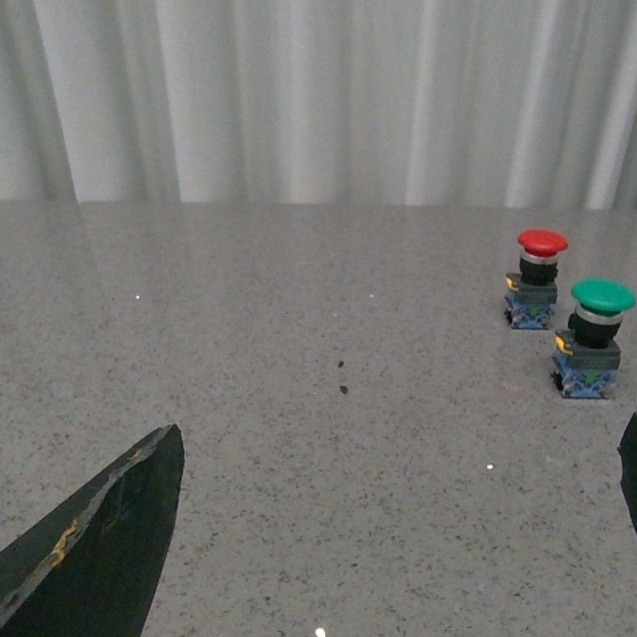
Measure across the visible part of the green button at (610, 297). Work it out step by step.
Real size ≈ 3.6 cm
Endpoints: (575, 297), (635, 297)
Size in the image = 635 − 575 = 60 px
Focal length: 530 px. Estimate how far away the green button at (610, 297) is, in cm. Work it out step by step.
Depth = focal length × real size ÷ size in the image = 530 × 3.6 ÷ 60 = 31.8 cm
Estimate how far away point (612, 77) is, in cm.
66.0
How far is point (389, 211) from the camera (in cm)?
72.3
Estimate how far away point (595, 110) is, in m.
0.69
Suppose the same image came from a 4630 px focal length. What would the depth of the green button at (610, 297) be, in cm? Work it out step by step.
Depth = focal length × real size ÷ size in the image = 4630 × 3.6 ÷ 60 = 277.8 cm
